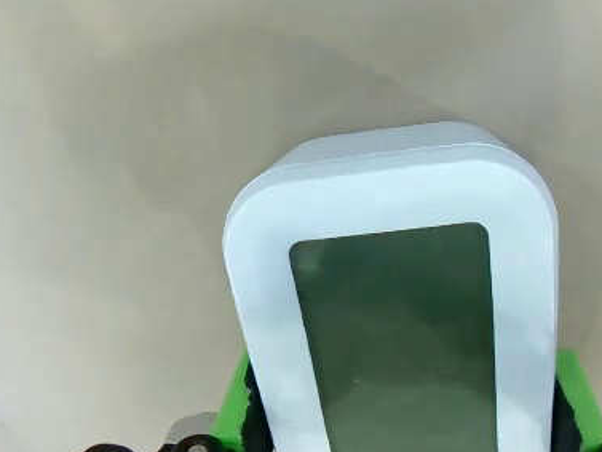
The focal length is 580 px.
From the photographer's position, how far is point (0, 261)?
6.34 inches

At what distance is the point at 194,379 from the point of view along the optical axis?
0.536 feet

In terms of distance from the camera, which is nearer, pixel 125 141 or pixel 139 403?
pixel 125 141

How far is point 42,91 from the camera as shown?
14.3cm

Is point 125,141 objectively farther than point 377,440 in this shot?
Yes

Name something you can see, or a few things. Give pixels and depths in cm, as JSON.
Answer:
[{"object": "bare clock", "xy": [392, 347], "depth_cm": 10.8}]

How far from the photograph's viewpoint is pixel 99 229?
15.4 cm

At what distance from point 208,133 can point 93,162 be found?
0.111 ft

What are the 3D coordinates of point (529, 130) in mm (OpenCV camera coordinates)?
(52, -22, 124)

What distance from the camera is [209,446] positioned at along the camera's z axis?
10.0 cm

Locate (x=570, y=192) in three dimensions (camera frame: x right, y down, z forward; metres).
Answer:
(0.064, -0.008, 0.127)

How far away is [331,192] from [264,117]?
1.73 inches

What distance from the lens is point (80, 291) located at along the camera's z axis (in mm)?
161

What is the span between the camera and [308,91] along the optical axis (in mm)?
132

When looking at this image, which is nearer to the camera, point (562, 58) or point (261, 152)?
point (562, 58)

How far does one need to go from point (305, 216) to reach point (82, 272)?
0.086 meters

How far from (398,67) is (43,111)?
93 millimetres

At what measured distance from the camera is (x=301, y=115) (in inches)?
5.28
